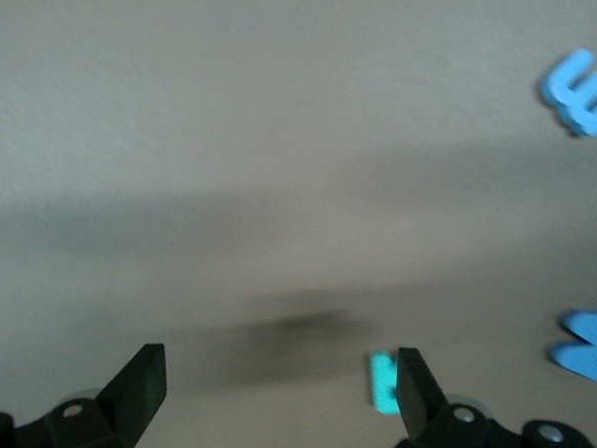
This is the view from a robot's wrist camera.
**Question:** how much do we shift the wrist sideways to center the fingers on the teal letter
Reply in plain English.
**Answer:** Estimate: 5.1 cm right.

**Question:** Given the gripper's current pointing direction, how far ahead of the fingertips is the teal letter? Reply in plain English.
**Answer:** The teal letter is 4.0 cm ahead.

